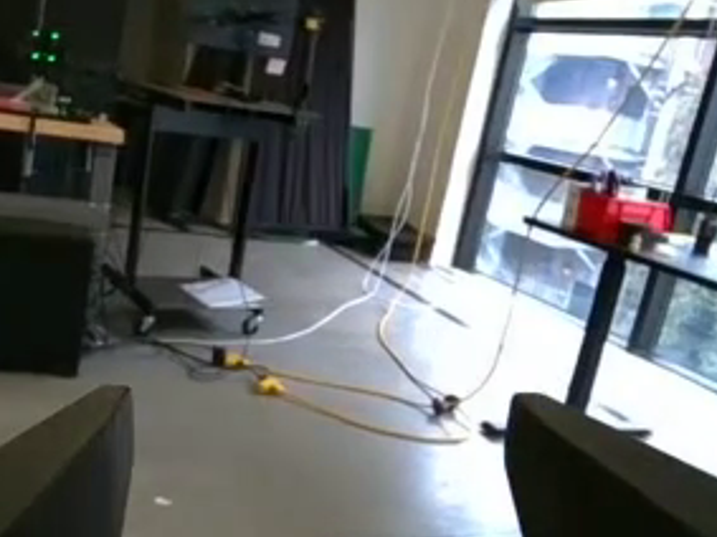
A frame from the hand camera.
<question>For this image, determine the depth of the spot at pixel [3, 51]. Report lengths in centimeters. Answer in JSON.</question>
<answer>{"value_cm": 304}</answer>
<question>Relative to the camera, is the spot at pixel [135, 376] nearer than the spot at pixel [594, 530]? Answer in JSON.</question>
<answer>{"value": false}</answer>
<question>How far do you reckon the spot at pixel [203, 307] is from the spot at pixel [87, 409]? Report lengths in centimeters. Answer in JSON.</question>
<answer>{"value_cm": 337}</answer>
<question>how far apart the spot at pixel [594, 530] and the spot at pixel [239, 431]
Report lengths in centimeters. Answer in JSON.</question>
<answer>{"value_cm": 259}</answer>
